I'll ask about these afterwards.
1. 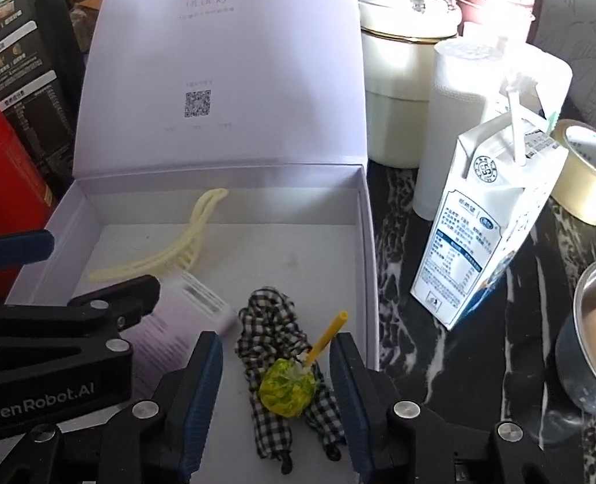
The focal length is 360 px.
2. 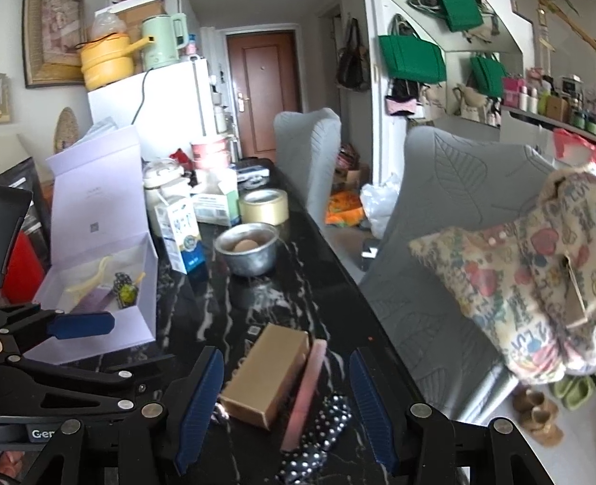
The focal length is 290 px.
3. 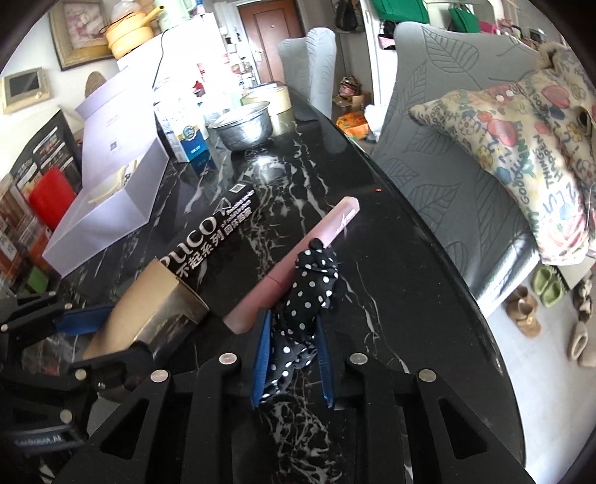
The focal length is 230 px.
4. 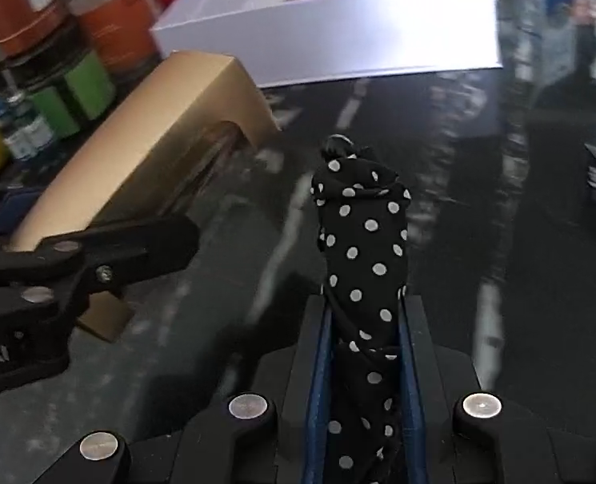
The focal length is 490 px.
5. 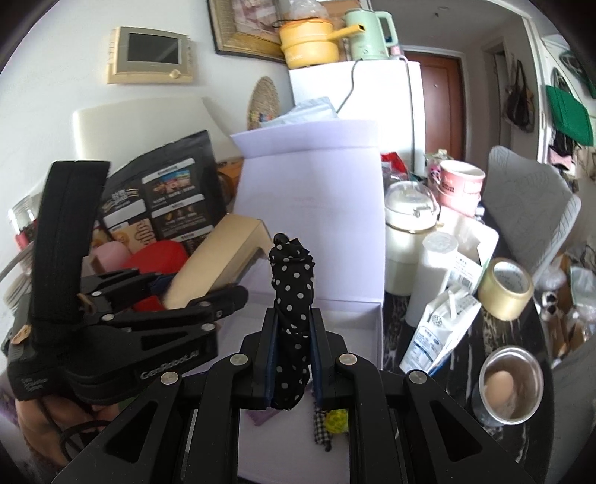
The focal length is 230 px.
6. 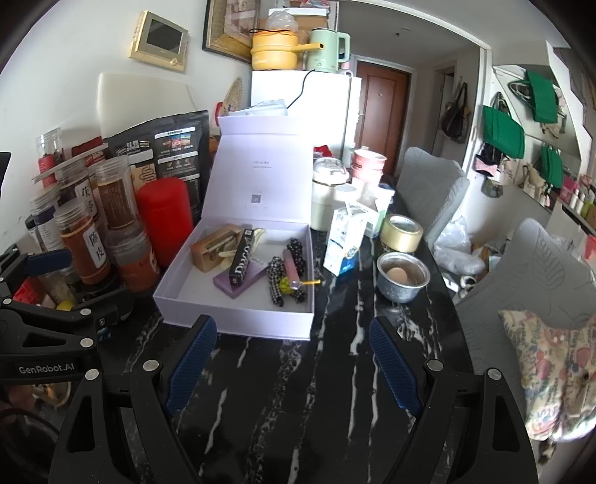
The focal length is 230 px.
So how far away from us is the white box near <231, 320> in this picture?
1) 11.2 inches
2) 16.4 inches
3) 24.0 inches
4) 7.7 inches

1

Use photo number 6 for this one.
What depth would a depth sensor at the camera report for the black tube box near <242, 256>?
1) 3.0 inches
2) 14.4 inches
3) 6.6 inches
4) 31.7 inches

2

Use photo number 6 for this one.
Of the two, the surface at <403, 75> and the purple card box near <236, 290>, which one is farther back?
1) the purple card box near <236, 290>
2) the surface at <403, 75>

2

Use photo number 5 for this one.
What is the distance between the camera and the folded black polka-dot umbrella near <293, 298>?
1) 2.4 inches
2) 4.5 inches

2

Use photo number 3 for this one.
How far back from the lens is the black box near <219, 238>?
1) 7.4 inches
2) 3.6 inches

1

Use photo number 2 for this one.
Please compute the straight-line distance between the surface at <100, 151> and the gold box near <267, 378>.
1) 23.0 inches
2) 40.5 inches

1

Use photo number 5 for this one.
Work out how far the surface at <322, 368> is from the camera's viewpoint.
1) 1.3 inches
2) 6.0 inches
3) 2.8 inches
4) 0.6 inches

3

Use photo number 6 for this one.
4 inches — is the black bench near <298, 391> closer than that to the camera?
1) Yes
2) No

2

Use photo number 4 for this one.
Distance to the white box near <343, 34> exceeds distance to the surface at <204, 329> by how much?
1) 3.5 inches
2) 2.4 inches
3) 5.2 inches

2

